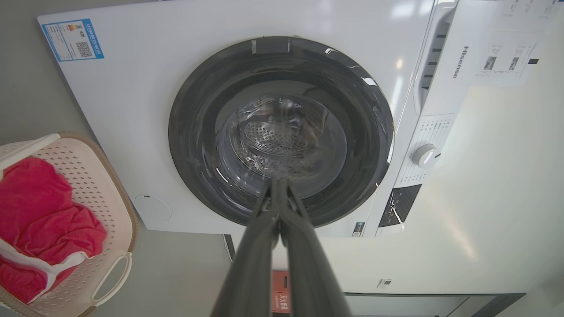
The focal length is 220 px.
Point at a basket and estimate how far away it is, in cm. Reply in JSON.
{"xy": [65, 149], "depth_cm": 38.6}
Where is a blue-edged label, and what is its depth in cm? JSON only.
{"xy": [71, 34], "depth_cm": 39.9}
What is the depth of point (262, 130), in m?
0.52
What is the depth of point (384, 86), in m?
0.42
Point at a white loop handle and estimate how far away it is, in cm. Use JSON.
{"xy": [126, 256], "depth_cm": 45.8}
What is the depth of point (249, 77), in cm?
41.4
